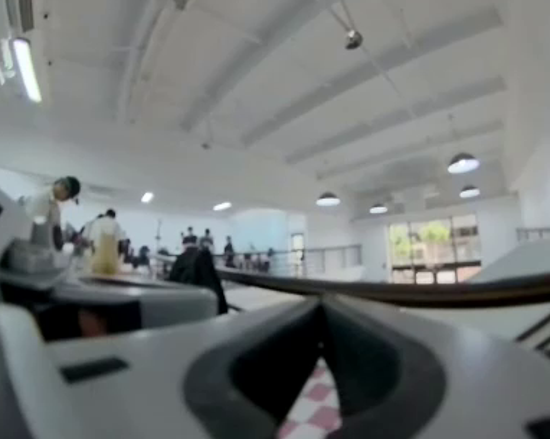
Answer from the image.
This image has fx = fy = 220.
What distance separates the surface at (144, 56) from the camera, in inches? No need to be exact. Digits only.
80

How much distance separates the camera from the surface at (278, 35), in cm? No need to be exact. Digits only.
199

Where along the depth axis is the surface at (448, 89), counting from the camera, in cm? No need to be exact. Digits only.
246

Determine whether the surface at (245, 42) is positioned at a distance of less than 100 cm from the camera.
no

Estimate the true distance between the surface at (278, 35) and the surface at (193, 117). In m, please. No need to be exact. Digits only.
2.35

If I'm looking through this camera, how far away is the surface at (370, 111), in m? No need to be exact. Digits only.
3.43

